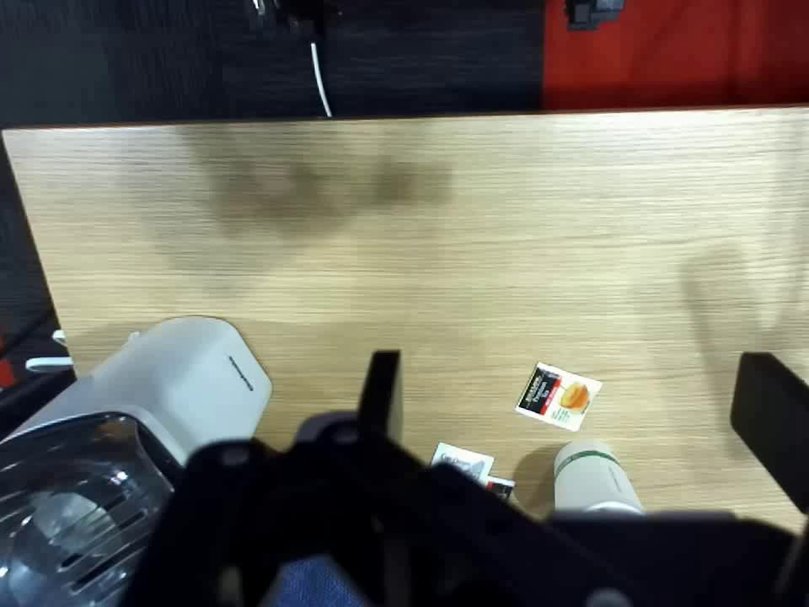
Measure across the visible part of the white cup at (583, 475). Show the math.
Real size: about 6.4 cm
Opposite edges: (555, 474), (627, 477)
Size in pixels = sqrt((627 - 555)^2 + (477 - 474)^2) = 72 px
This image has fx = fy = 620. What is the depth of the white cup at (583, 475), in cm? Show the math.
Depth = focal length * real size / size in pixels = 620 * 6.4 / 72 = 55.1 cm
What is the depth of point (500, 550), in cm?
8.0
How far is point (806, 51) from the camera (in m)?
1.19
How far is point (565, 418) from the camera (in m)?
0.59
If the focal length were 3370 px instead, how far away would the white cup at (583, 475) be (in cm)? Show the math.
Depth = focal length * real size / size in pixels = 3370 * 6.4 / 72 = 299.6 cm
